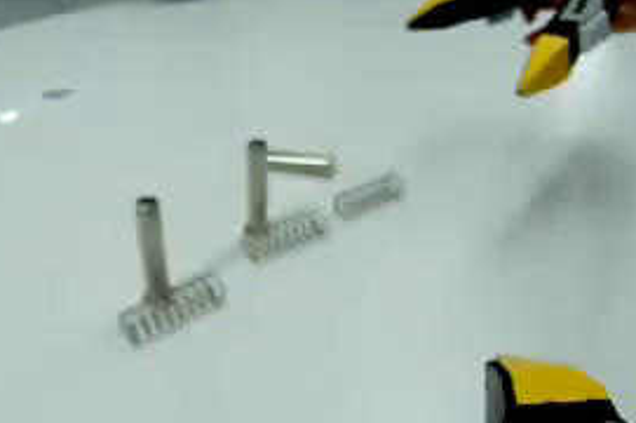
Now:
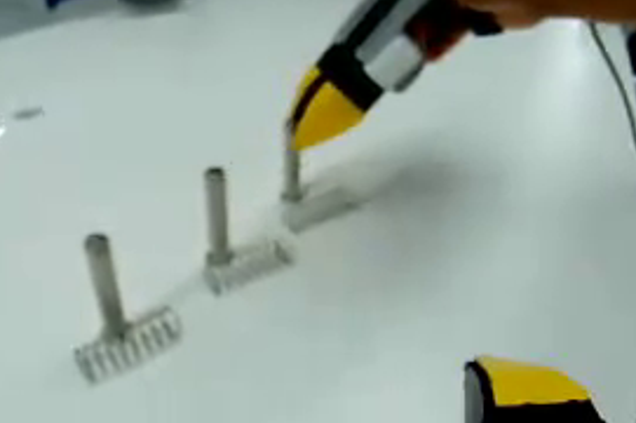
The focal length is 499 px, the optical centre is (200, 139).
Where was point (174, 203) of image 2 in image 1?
[210, 178]
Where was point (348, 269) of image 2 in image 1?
[382, 242]
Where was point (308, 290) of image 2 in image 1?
[344, 260]
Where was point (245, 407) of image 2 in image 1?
[288, 369]
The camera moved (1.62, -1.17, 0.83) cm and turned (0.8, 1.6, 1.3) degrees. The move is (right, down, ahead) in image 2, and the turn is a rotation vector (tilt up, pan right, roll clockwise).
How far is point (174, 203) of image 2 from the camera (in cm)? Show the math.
Same point in image 1: (210, 178)
Lens distortion: small
Without the rotation = (210, 178) rotated by (-0.8, -1.6, -1.3) degrees = (197, 185)
Shift in x = 197 − 174 = 23 px
Pixels from centre = 197 − 200 = -3 px
Depth = (focal length × move right − pixels from centre × move ahead) / shift = (499 × 1.62 − (-3) × 0.83) / 23 = (808.38 − (-2.49)) / 23 = 810.87 / 23 = 35.3 cm
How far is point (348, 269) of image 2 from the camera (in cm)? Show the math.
Same point in image 1: (382, 242)
Lens distortion: too large to triangulate
Depth by eye ≈ 26.7 cm
